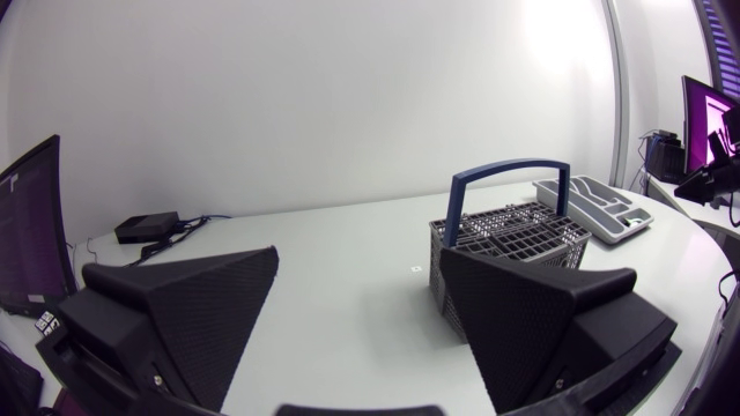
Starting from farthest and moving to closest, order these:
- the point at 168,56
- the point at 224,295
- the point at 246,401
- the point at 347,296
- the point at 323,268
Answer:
1. the point at 168,56
2. the point at 323,268
3. the point at 347,296
4. the point at 246,401
5. the point at 224,295

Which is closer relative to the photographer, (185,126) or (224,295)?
(224,295)

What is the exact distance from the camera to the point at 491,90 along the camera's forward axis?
0.756 metres

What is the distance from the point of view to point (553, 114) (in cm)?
81.1

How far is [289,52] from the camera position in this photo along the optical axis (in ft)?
2.147

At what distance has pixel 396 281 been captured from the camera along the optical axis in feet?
1.419

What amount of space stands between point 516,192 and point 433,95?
0.427 m

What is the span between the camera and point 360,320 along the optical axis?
0.348 m

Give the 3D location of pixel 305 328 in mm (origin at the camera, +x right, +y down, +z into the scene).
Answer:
(-77, 204, 337)

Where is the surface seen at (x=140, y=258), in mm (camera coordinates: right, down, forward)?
(-592, 189, 508)

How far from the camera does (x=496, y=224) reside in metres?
0.343

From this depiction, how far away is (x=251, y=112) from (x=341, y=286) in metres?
0.549

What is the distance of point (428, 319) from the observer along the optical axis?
335 mm

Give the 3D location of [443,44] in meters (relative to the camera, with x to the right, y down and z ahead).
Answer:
(0.260, -0.445, 0.693)

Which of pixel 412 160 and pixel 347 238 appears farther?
pixel 412 160

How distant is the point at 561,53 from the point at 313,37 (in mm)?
972

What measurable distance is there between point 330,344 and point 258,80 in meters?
0.682

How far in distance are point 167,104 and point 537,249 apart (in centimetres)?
98.1

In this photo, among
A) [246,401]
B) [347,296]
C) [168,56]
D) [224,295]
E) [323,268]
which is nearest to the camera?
[224,295]

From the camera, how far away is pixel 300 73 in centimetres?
67.9

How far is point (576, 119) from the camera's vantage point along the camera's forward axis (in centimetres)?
83.2

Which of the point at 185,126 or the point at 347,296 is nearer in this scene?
the point at 347,296

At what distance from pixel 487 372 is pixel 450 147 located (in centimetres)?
79.8
